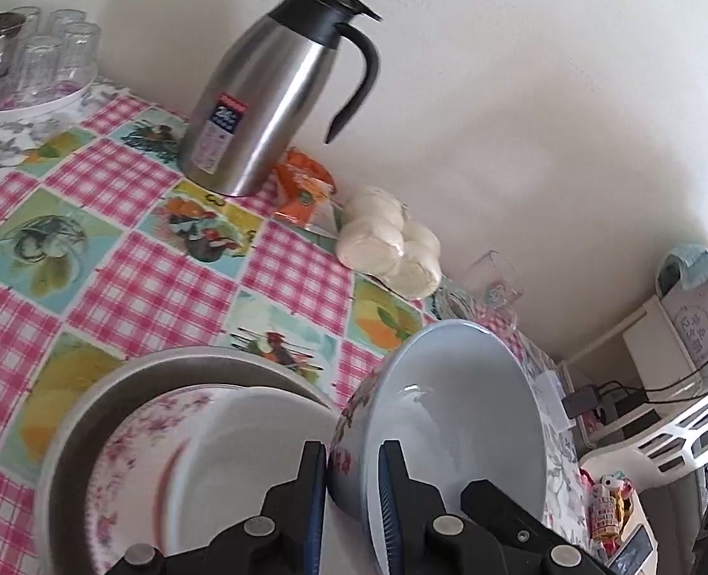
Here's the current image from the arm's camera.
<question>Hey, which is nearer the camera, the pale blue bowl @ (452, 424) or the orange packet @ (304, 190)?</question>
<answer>The pale blue bowl.</answer>
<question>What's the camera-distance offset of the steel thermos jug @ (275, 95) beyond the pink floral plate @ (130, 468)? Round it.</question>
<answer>20 cm.</answer>
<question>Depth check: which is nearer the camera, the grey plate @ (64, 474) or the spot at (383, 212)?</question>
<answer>The grey plate @ (64, 474).</answer>
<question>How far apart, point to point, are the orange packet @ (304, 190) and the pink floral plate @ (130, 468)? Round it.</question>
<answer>37 cm.</answer>
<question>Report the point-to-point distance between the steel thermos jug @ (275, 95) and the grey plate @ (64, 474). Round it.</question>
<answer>39 cm.</answer>
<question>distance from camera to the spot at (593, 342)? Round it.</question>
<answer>75 cm.</answer>
